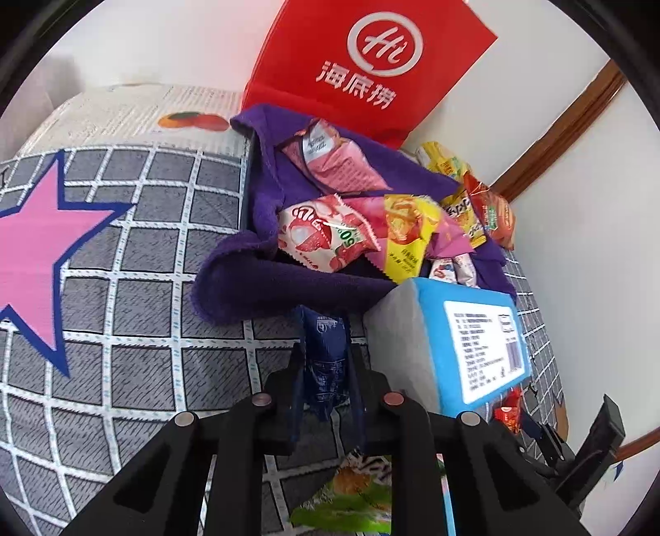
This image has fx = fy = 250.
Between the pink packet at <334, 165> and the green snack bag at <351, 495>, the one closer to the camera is the green snack bag.
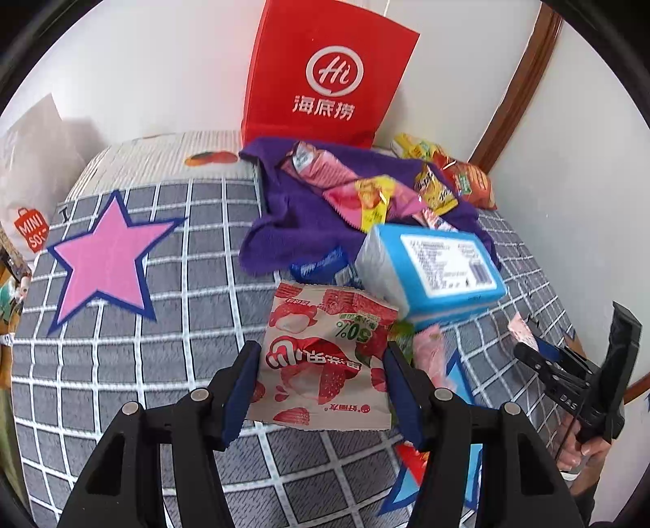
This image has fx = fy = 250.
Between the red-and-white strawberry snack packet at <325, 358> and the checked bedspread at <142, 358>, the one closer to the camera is the red-and-white strawberry snack packet.
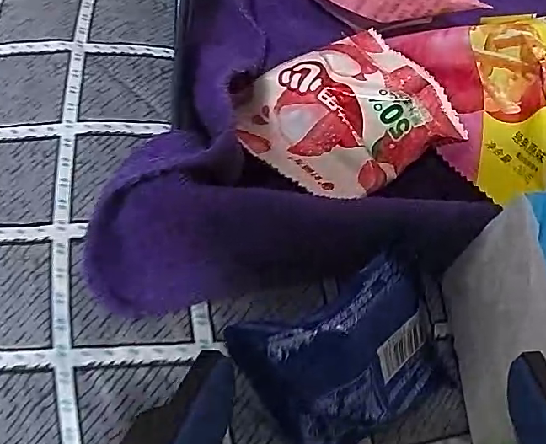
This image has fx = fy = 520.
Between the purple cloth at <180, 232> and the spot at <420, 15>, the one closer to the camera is the purple cloth at <180, 232>.
